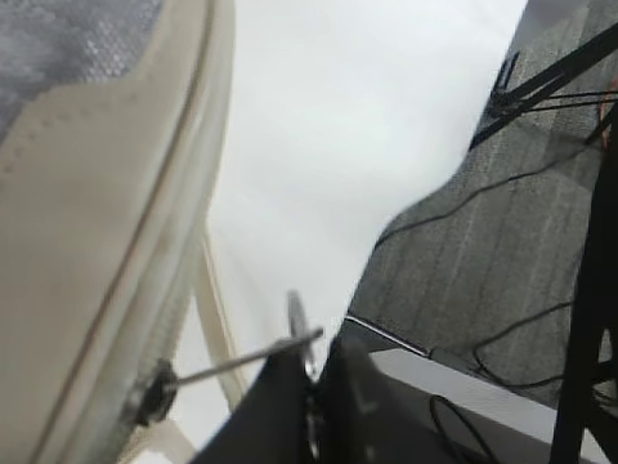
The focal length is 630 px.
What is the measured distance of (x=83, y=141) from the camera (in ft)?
0.409

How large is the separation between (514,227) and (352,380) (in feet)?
4.244

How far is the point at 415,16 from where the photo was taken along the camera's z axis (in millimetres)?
316

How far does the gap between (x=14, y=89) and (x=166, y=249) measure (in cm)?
4.3

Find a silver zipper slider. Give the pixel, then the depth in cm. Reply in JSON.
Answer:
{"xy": [157, 393], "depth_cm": 12.9}

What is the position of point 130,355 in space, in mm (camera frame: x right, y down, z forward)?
(-34, 23, 121)

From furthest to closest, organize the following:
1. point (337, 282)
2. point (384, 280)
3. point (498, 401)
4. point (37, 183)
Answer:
1. point (384, 280)
2. point (498, 401)
3. point (337, 282)
4. point (37, 183)

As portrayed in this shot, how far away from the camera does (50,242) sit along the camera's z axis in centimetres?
12.0

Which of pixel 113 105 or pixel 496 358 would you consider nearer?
pixel 113 105

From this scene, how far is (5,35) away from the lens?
0.124 metres

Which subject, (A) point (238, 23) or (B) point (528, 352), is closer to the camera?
(A) point (238, 23)

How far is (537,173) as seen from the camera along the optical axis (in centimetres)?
136.0

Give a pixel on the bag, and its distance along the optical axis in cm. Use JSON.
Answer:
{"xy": [85, 210], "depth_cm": 12.3}

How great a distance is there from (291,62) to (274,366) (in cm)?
21.3

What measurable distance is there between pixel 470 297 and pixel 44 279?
1.211 metres

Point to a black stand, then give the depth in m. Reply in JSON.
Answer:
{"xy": [612, 249], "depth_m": 0.307}

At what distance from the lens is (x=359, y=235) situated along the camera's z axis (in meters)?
0.286

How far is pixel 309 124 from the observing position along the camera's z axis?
0.288m

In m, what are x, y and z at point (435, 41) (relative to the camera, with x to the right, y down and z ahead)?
(0.064, -0.095, 0.317)

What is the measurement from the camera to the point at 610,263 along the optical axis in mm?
308
